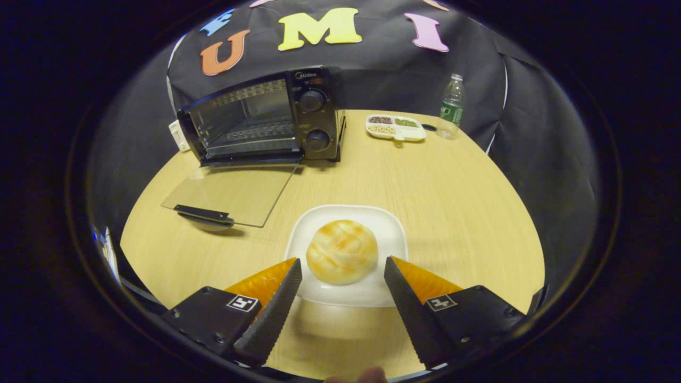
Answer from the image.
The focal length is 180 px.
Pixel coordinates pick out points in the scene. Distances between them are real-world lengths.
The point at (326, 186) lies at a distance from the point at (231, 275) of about 212 mm.
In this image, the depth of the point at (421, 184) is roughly 264 mm.
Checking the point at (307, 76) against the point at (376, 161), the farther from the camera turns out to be the point at (376, 161).
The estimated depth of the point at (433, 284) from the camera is 89 mm.
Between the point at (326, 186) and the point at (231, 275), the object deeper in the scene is the point at (326, 186).
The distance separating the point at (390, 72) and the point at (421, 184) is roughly 590 mm.
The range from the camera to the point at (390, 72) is 492 mm.
